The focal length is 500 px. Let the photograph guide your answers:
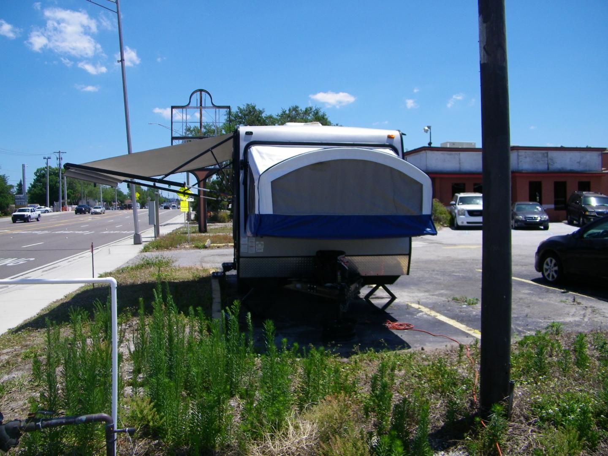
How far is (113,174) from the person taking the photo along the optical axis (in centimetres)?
830

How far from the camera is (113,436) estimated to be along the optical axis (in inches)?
118

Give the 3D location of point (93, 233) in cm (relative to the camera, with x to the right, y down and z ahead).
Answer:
(-1377, 37, 3250)

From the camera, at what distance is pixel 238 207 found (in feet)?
23.9

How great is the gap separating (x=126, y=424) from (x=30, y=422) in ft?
2.80

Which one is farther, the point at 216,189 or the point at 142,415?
the point at 216,189

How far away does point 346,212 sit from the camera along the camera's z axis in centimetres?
656

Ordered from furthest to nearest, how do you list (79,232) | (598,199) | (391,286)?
(79,232) → (598,199) → (391,286)

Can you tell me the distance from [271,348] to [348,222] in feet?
8.42

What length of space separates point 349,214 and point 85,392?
4006 millimetres

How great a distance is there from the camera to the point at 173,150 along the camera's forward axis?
8.32 m

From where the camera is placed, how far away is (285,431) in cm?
356

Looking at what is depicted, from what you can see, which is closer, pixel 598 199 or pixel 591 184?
pixel 598 199

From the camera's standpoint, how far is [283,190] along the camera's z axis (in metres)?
6.26

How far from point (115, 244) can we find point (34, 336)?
18021mm

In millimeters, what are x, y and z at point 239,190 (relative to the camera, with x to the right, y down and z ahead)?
(-947, -546, 7246)

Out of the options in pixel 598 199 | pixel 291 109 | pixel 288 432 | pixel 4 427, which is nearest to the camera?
pixel 4 427

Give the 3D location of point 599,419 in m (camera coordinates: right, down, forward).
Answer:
(2.21, 1.43, 3.70)

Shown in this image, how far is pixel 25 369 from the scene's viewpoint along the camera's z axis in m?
5.18

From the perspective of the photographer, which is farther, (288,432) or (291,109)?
(291,109)

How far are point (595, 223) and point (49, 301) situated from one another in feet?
33.9

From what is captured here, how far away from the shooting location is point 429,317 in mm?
7727

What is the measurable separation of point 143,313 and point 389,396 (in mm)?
2527
